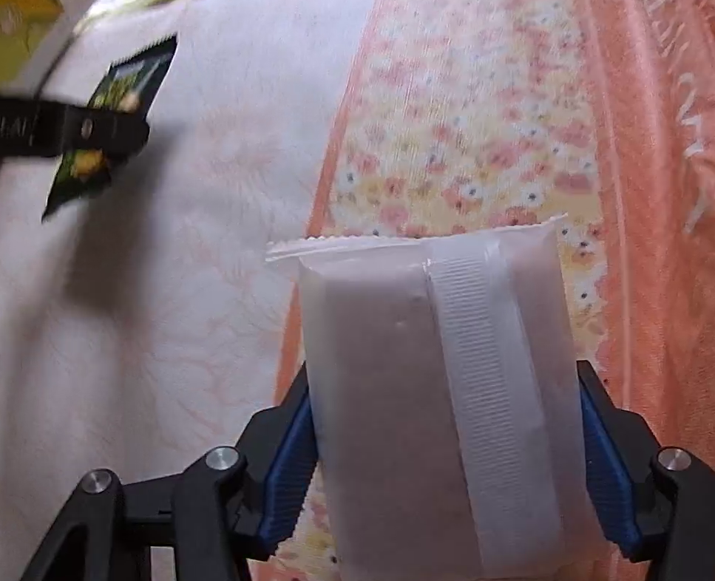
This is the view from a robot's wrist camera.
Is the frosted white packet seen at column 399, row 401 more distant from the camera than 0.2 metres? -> No
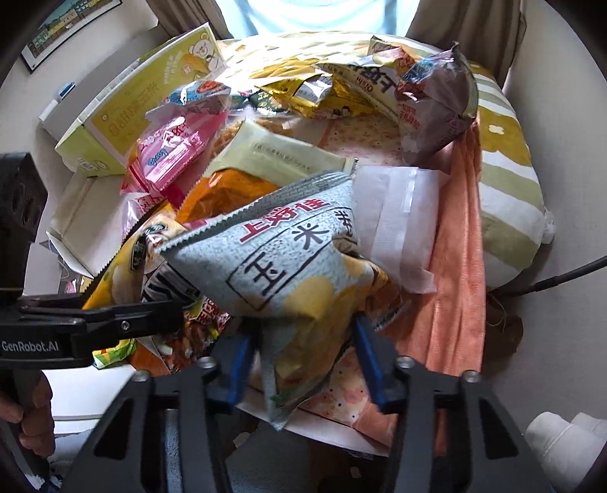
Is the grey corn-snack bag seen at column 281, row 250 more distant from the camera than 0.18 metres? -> No
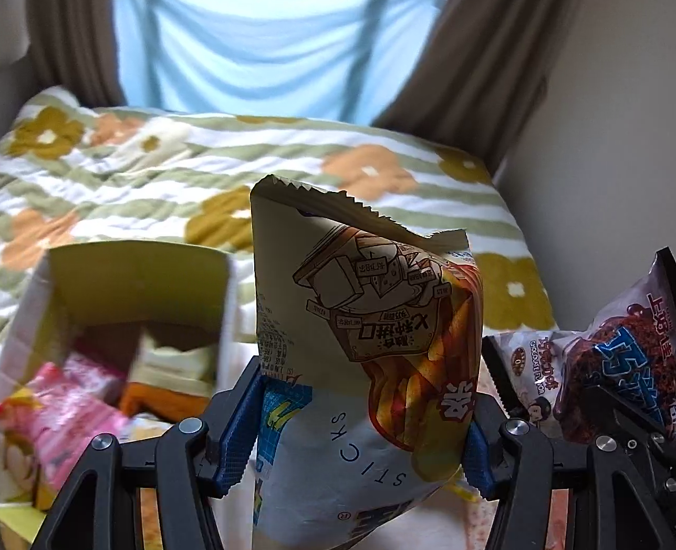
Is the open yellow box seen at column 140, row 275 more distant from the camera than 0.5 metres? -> No
